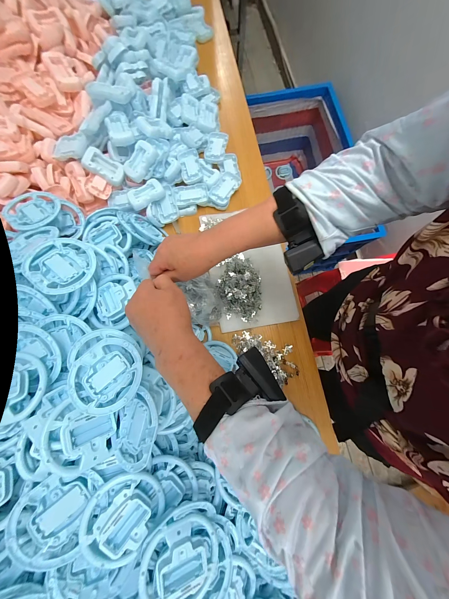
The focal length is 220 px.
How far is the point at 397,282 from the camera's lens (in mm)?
255

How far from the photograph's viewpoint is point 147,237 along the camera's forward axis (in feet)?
1.673

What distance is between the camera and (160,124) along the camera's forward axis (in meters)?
0.548

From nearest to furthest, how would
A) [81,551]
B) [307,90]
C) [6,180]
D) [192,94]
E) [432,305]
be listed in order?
[432,305]
[81,551]
[6,180]
[192,94]
[307,90]

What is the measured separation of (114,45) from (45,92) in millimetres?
195

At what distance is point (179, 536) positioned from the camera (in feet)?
0.971

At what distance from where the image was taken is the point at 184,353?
23.6 cm

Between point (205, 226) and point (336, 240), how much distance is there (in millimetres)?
372

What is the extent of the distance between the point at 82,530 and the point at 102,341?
0.790 ft

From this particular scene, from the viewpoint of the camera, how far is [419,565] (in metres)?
0.121

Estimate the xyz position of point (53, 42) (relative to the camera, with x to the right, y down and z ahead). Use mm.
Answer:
(-410, -617, 526)

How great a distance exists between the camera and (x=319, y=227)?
0.863 feet

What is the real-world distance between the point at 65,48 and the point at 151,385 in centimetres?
81.4

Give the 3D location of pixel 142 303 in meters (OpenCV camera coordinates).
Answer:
(-0.105, 0.005, 0.280)

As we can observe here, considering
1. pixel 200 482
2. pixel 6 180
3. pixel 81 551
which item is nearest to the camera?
pixel 81 551

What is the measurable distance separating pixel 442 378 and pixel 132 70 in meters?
0.832

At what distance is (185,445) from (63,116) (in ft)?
2.597

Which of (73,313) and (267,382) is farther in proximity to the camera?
(73,313)

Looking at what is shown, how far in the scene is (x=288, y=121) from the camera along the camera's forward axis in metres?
1.212

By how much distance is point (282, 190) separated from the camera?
281mm

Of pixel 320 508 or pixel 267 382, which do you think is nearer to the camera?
pixel 320 508

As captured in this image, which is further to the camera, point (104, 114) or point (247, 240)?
point (104, 114)

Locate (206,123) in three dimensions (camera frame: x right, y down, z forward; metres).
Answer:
(-0.049, -0.481, 0.598)
